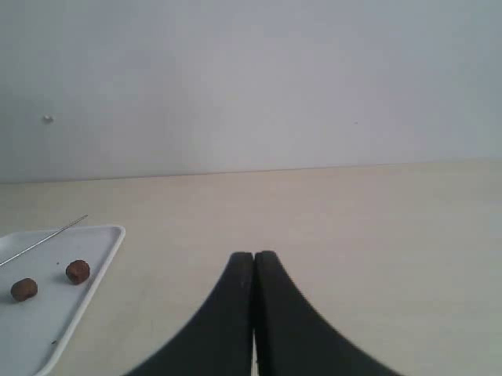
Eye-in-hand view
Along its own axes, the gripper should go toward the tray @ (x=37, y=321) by 0.216 meters to the left and 0.209 meters down.
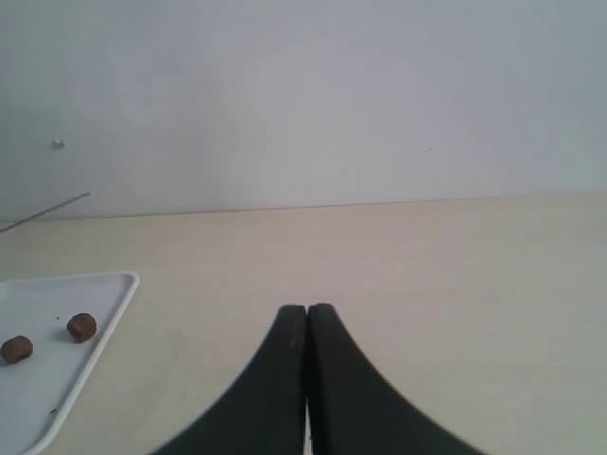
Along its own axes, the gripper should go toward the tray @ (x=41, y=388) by 0.220 meters to the left and 0.209 meters down.
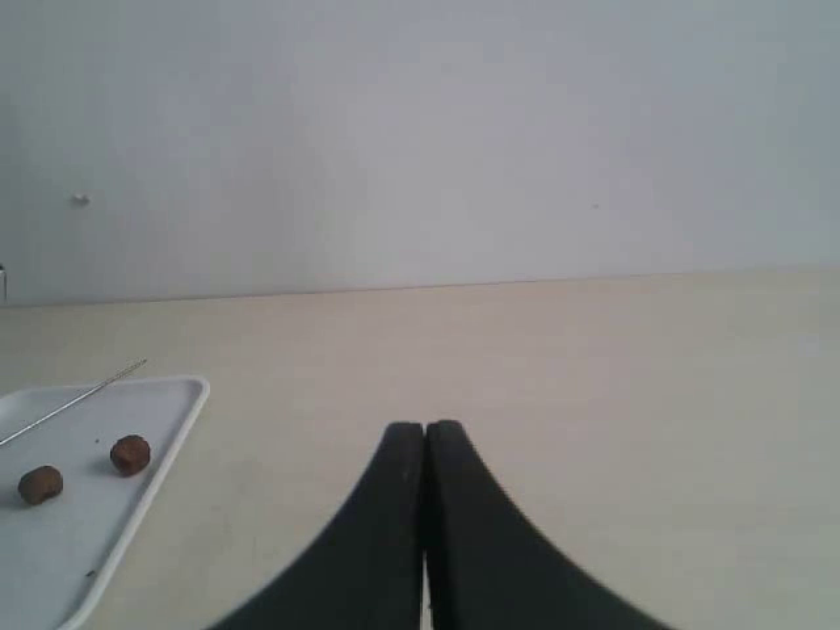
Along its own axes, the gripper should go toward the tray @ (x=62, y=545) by 0.214 meters to the left and 0.210 meters down.
